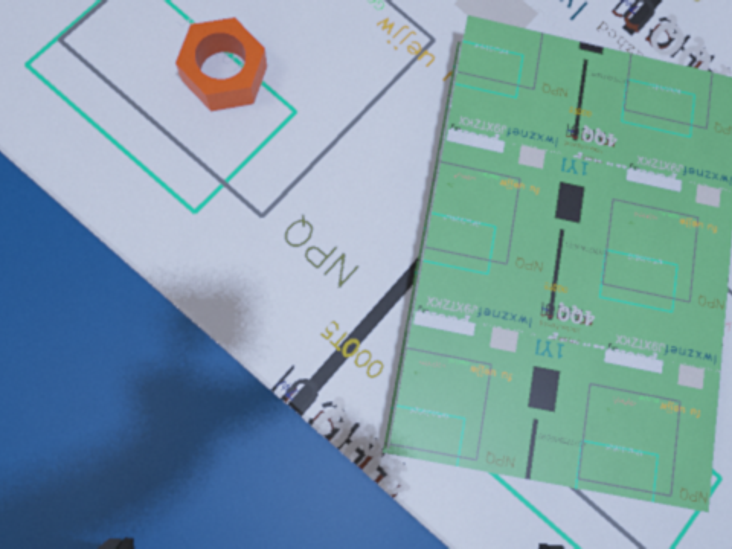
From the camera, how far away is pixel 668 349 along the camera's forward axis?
0.356 meters

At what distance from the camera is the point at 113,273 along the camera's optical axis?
3.738 feet

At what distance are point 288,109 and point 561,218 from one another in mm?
151

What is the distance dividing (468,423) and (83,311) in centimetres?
90.5

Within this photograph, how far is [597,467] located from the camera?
0.343 m

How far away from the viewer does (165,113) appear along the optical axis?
393 millimetres

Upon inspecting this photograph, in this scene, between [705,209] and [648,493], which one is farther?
[705,209]

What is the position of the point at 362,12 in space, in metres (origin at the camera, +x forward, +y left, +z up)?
(0.412, 0.002, 0.141)

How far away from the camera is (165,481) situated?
108.5 centimetres

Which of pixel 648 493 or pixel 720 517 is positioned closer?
pixel 648 493

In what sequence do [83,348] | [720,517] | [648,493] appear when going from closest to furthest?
[648,493], [720,517], [83,348]

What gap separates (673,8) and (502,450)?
273mm

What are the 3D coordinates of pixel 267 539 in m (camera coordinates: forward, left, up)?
(1.077, 0.137, -0.371)

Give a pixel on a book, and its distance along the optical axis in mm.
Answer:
(574, 269), 361 mm

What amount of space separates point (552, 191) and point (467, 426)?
121 mm

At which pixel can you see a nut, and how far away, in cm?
(215, 43), 39.1 cm

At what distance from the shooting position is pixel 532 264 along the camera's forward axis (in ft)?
1.182

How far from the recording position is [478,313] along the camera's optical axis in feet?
1.160

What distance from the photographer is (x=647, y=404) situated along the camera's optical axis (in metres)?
0.350
